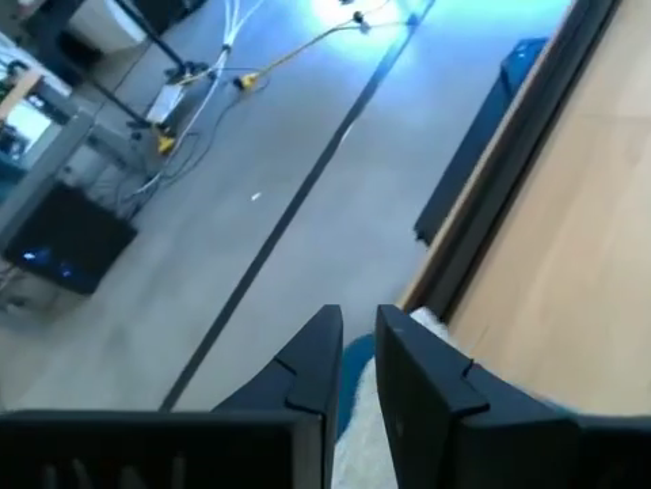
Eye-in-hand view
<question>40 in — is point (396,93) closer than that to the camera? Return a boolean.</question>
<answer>False</answer>
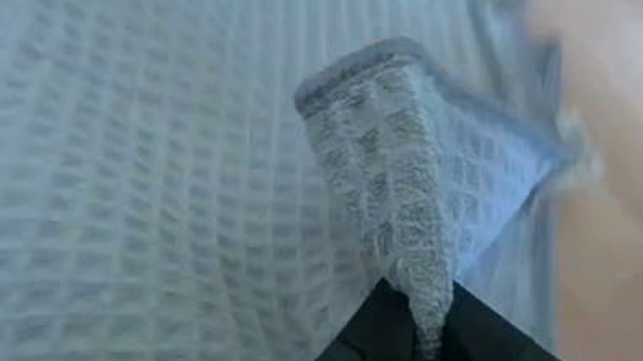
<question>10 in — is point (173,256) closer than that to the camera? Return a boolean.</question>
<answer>True</answer>
